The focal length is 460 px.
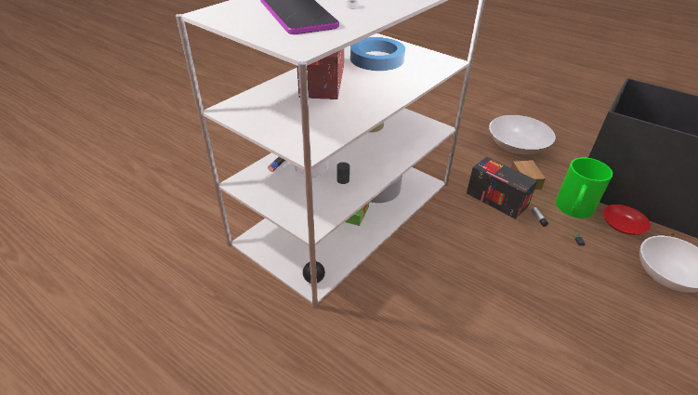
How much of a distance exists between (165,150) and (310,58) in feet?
2.618

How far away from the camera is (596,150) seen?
101.4 cm

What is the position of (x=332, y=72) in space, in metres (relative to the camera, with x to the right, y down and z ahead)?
(-0.027, -0.207, 0.752)

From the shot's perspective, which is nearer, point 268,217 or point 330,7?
point 330,7

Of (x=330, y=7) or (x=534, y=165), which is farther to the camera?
(x=534, y=165)

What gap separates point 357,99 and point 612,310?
606 mm

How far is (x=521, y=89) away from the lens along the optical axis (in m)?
1.507

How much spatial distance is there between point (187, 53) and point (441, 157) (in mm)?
723

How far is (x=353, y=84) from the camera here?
2.725ft

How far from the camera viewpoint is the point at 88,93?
4.722 feet

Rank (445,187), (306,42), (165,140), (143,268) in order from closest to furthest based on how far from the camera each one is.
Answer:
(306,42), (143,268), (445,187), (165,140)

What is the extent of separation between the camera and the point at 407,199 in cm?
106.1

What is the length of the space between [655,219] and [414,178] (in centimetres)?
54.4

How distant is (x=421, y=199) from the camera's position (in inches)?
41.80

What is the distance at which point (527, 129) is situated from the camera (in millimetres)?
1281

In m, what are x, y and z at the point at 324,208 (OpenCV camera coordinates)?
(-0.042, 0.020, 0.801)

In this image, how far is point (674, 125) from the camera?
107.4cm

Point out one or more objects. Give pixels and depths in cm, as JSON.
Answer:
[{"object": "cylinder", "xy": [343, 173], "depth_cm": 83.8}, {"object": "phone", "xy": [298, 12], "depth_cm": 64.0}, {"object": "bowl", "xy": [521, 134], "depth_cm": 128.2}]
